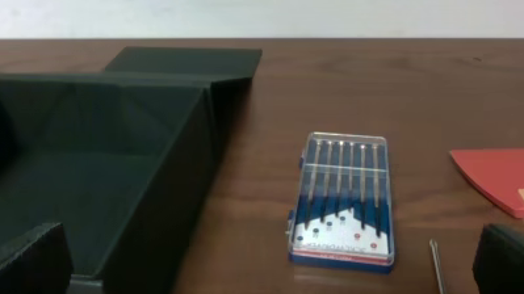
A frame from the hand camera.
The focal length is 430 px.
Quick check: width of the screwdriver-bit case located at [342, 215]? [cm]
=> 7.0 cm.
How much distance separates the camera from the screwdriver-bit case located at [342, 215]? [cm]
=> 31.3 cm.
